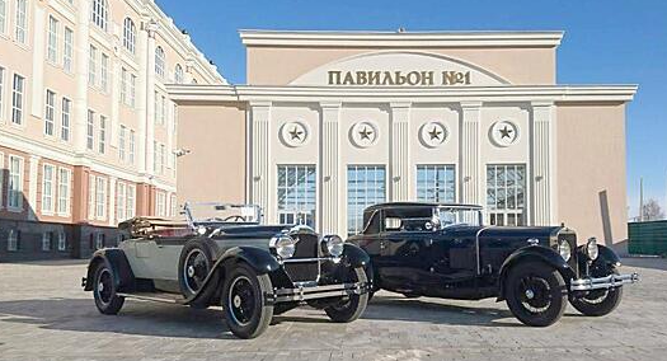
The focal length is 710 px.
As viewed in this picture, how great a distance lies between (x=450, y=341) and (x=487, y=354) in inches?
33.1

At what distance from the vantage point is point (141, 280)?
32.5 feet

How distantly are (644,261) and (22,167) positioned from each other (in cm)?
2652

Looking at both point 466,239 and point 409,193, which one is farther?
point 409,193

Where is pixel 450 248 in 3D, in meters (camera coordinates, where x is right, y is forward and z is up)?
(1.67, 10.24, -0.97)

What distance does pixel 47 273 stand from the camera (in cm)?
2046

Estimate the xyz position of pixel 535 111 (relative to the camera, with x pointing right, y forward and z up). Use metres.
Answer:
(7.92, 28.05, 2.72)

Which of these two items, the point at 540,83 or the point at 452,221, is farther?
the point at 540,83

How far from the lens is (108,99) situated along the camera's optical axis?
3962cm

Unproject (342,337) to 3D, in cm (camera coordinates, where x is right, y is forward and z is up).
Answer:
(10, 828, -182)

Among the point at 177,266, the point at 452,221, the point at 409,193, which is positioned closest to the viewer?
the point at 177,266

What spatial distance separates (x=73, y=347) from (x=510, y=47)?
25.5 meters

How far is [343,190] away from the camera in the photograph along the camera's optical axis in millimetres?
28045

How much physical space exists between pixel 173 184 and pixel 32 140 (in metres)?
23.7

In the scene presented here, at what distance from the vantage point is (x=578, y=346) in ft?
25.2

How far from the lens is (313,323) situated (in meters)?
9.51

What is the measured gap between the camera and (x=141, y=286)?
32.5ft

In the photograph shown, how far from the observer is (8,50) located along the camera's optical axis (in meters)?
28.4

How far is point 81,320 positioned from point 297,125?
1891 centimetres

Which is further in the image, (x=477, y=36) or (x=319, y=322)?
(x=477, y=36)

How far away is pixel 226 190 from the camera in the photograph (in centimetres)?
2796

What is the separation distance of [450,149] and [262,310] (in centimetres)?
2146

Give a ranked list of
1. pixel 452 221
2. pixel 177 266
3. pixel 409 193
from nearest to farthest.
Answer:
pixel 177 266
pixel 452 221
pixel 409 193
